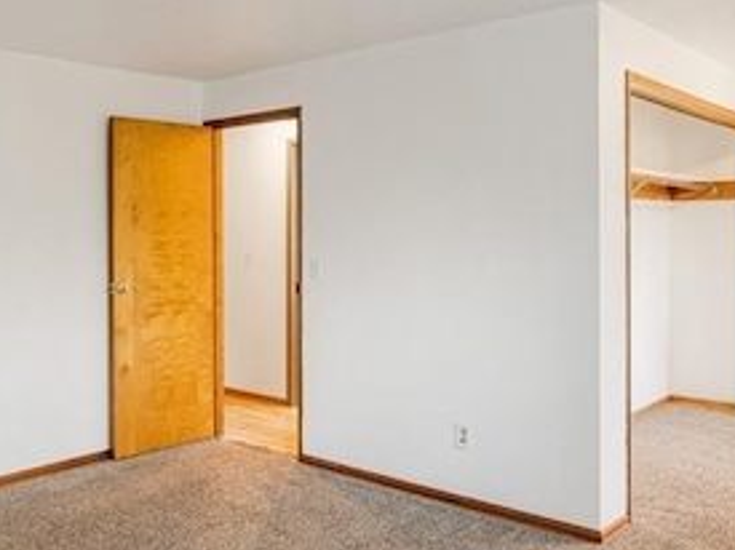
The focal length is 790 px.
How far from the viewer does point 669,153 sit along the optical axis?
21.8 feet

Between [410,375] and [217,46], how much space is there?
2.02 m

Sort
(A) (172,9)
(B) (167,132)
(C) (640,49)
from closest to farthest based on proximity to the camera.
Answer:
(A) (172,9) → (C) (640,49) → (B) (167,132)

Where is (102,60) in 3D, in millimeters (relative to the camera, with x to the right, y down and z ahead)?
(-1534, -1245, 4339)

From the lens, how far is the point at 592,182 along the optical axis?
11.8 feet

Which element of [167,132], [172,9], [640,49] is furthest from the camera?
[167,132]

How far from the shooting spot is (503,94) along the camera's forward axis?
151 inches

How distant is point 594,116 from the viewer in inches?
141

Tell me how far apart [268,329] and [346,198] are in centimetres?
223

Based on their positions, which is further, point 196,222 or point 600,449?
point 196,222

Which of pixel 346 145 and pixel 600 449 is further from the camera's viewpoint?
pixel 346 145

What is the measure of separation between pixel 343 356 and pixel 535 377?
3.78 ft

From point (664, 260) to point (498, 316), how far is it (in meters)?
3.22

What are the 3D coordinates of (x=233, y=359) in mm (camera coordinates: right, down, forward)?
(-1152, 701, 6641)

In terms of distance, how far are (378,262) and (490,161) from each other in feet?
2.76

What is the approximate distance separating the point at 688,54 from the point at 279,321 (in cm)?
341

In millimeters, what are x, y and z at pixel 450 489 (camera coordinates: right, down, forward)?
(379, 1057, 4127)

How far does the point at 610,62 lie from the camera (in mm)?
3682

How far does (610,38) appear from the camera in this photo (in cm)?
368

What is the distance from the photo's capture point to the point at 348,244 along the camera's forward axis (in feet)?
14.7

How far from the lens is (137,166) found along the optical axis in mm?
4655

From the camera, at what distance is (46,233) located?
429cm

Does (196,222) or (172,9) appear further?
(196,222)
